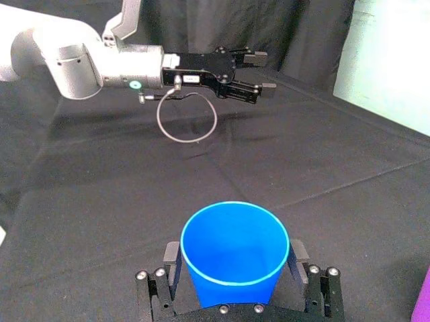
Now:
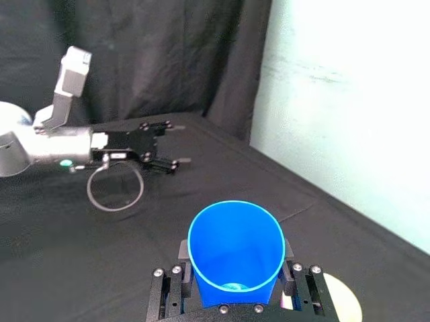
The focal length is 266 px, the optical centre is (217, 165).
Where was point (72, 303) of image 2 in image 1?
[138, 230]
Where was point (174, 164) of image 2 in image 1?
[256, 88]
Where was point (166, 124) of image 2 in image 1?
[246, 49]
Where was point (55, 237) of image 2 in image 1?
[123, 168]
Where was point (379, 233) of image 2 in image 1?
out of view
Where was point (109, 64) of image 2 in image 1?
[180, 10]
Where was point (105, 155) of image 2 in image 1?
[177, 76]
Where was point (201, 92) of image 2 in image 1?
[277, 43]
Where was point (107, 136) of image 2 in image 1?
[179, 57]
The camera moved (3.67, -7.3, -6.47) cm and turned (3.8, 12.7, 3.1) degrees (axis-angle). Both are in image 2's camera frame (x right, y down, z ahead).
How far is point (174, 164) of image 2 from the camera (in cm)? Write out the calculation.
Match in image 1: (256, 88)
Lens distortion: small
Without the rotation = (256, 88) rotated by (-3.8, -12.7, -3.1) degrees = (193, 107)
Disparity in y = 107 - 164 = -57 px
Pixels from centre = 107 - 165 = -58 px
Depth = (focal length * move down - pixels from centre * move ahead) / disparity = (266 * (-7.3) - (-58) * (-6.47)) / (-57) = (-1941.8 - 375.26) / (-57) = -2317.06 / (-57) = 40.7 cm
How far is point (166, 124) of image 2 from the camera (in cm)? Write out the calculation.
Match in image 1: (246, 49)
Lens distortion: small
Without the rotation = (246, 49) rotated by (-3.8, -12.7, -3.1) degrees = (181, 69)
Disparity in y = 69 - 124 = -55 px
Pixels from centre = 69 - 165 = -96 px
Depth = (focal length * move down - pixels from centre * move ahead) / disparity = (266 * (-7.3) - (-96) * (-6.47)) / (-55) = (-1941.8 - 621.12) / (-55) = -2562.92 / (-55) = 46.6 cm
